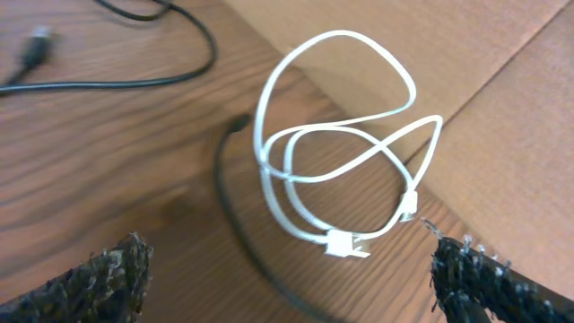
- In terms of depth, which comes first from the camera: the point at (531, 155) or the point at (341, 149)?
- the point at (531, 155)
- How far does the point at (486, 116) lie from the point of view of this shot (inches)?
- 7.2 inches
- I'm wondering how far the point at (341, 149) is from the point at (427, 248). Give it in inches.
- 3.7 inches
